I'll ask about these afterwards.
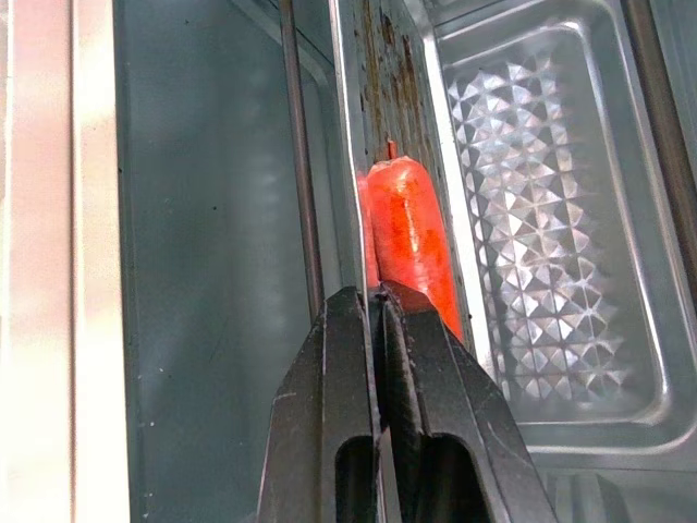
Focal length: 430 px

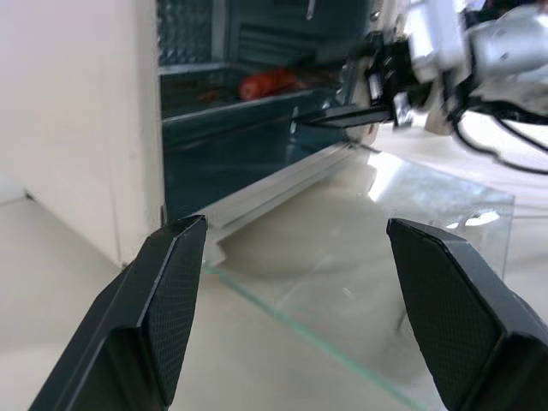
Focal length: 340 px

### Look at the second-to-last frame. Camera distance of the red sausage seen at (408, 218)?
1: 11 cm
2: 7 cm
1

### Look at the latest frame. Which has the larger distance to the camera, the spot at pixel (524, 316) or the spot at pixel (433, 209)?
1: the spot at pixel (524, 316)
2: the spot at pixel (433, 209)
2

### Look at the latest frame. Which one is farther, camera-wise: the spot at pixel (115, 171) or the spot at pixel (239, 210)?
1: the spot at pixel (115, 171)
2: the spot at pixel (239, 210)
2

